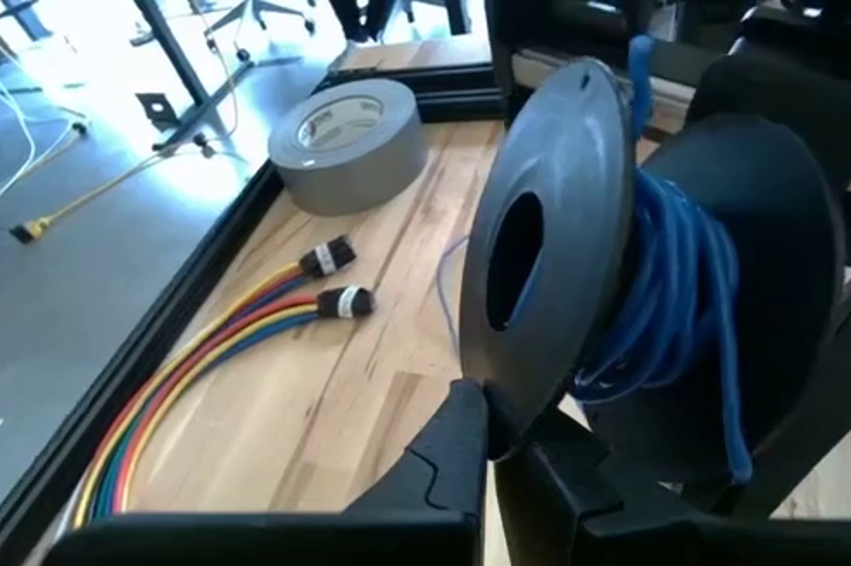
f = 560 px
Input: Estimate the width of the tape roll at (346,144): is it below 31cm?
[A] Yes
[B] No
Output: A
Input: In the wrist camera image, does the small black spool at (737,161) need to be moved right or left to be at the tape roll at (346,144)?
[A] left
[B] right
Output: A
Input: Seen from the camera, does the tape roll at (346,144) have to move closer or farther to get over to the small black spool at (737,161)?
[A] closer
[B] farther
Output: A
